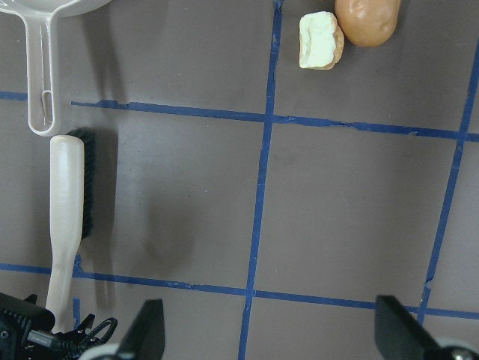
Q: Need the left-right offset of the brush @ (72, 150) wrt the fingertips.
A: Just about 204 mm to the left.
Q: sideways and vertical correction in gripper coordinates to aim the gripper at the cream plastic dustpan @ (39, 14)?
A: In the gripper's frame, pointing the fingers straight at the cream plastic dustpan @ (39, 14) calls for a shift of 226 mm to the left and 208 mm up.
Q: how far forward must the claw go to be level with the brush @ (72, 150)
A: 242 mm forward.
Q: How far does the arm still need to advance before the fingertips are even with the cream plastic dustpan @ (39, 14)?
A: The cream plastic dustpan @ (39, 14) is 229 mm ahead.
